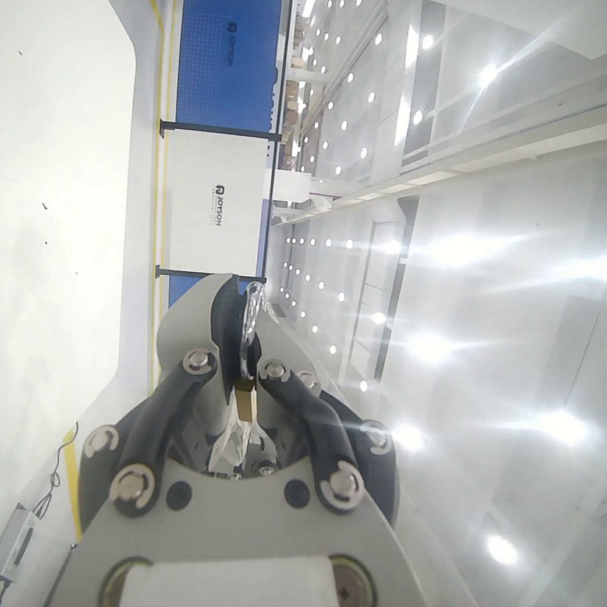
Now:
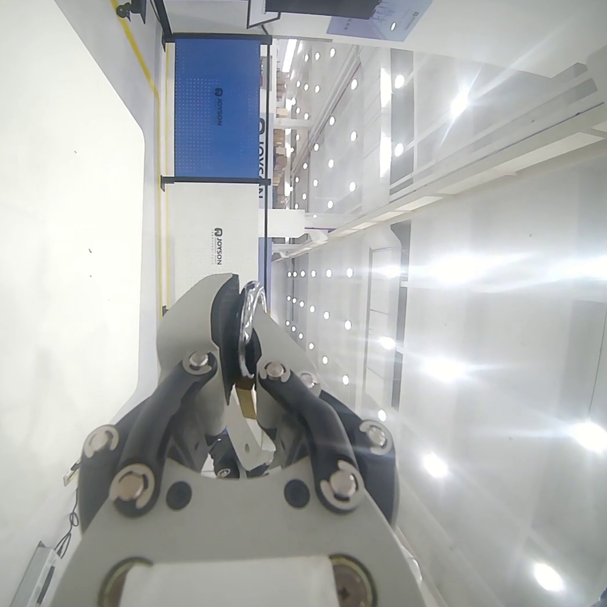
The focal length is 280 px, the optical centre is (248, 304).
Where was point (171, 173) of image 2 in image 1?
[173, 118]
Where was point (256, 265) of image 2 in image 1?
[258, 229]
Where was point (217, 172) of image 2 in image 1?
[222, 121]
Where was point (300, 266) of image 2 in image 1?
[300, 232]
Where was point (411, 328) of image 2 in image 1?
[403, 305]
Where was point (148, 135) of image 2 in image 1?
[149, 71]
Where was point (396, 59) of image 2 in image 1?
[427, 16]
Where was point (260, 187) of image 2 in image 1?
[268, 144]
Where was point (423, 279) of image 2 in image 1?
[423, 257]
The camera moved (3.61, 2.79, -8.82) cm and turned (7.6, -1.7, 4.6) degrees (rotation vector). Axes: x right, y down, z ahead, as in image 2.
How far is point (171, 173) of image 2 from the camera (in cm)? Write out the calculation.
In image 1: (173, 118)
Lens distortion: small
Corrected for the turn = (173, 118) rotated by (-7.6, 1.7, -4.6) degrees = (175, 174)
Parallax in x = 175 − 171 = 4 px, too small to triangulate
Estimated depth ≈ 288.6 cm
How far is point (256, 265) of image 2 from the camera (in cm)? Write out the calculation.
In image 1: (258, 229)
Lens distortion: small
Corrected for the turn = (258, 229) rotated by (-7.6, 1.7, -4.6) degrees = (262, 267)
Parallax in x = 262 − 256 = 6 px, too small to triangulate
Estimated depth ≈ 298.5 cm
